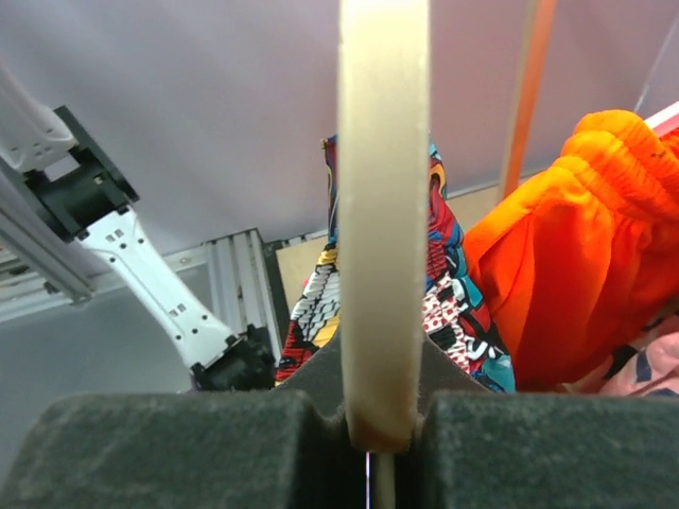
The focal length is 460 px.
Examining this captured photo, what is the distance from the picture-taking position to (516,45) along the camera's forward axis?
0.661 meters

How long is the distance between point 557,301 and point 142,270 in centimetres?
41.8

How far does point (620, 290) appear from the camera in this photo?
35.0 centimetres

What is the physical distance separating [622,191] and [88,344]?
0.760 meters

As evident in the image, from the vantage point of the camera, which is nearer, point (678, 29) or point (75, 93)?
point (75, 93)

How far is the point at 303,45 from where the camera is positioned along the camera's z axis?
0.597 m

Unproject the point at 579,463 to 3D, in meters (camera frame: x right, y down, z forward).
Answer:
(0.016, 0.014, 0.029)

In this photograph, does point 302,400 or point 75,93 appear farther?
point 75,93

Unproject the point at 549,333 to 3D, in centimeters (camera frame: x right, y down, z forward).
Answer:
(16.8, 6.3, 35.2)

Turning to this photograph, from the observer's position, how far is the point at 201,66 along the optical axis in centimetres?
58.9

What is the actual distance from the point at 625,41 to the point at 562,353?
59.7 centimetres

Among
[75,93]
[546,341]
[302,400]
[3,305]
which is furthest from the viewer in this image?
[3,305]

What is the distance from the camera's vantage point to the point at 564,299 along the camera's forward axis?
30.4 cm

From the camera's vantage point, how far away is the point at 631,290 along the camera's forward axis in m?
0.365

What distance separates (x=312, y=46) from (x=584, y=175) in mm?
460

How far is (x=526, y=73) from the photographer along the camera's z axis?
428 mm

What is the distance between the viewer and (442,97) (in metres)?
0.703

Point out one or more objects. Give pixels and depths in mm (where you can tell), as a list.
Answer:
- cream hanger (384, 212)
- shorts (448, 309): 238 mm
